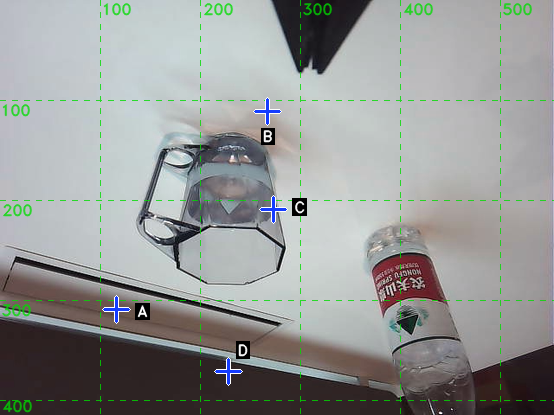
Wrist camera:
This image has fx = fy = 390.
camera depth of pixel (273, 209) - 290 mm
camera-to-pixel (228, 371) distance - 669 mm
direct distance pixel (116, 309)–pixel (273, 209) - 375 mm
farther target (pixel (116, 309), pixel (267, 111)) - Pixel (116, 309)
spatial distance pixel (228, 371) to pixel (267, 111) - 507 mm
